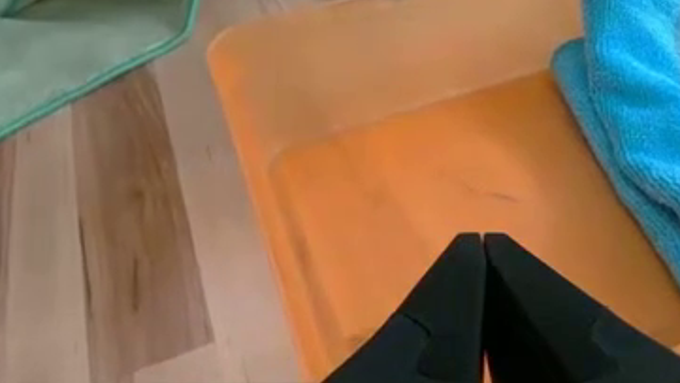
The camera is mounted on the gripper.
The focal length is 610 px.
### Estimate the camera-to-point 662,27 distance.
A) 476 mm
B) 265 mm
B)

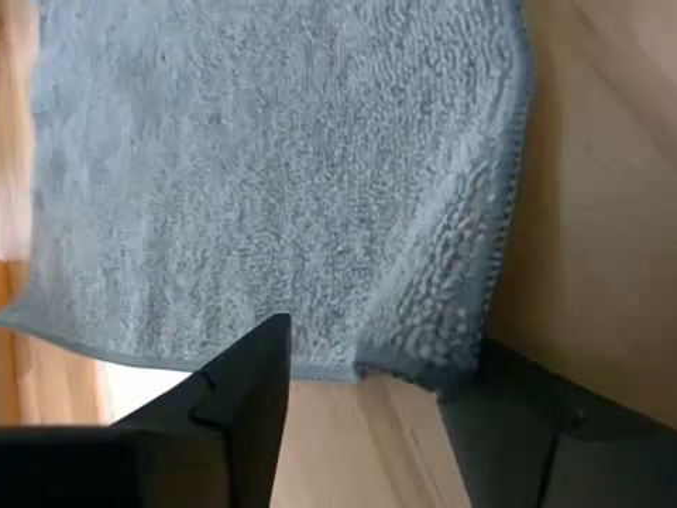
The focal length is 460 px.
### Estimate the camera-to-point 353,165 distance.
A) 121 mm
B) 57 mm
A)

